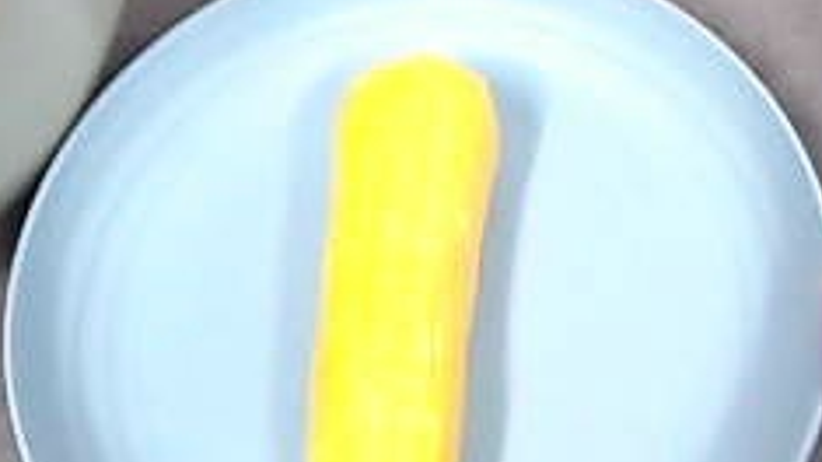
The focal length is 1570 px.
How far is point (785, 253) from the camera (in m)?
0.38
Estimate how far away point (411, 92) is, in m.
0.40
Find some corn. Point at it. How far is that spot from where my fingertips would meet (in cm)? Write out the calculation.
Where the fingertips would meet: pixel (285, 313), depth ≈ 13.4 cm
Corn: pixel (400, 313), depth ≈ 36.2 cm
Ahead = object depth - fingertip depth = 36.2 - 13.4 = 22.8 cm
Right of the fingertips ≈ 2.6 cm
Down from the fingertips ≈ 4.4 cm
Distance = √(ahead² + right² + down²) = √(22.8² + 2.6² + 4.4²) = 23.4 cm
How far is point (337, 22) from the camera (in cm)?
44.7
